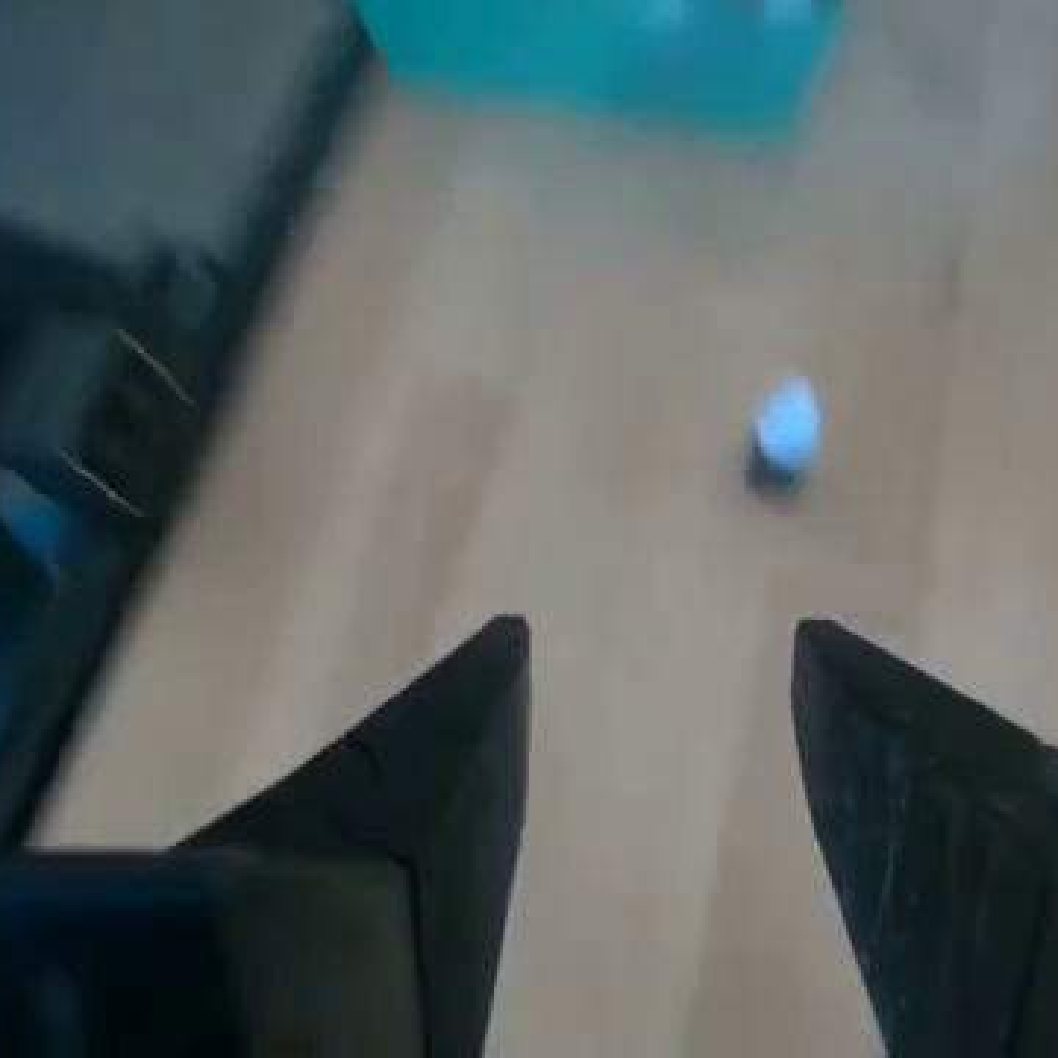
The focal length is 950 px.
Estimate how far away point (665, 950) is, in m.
0.248
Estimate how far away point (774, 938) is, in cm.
24.8
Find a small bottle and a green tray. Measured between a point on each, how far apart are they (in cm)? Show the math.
Small bottle: pixel (783, 430), depth ≈ 27.6 cm
Green tray: pixel (606, 63), depth ≈ 33.8 cm
Difference in the image plane ≈ 14.5 cm
Depth difference = 33.8 − 27.6 = 6.2 cm
Distance = √(difference in the image plane² + depth difference²) = √(14.5² + 6.2²) = 15.8 cm
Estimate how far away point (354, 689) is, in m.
0.280
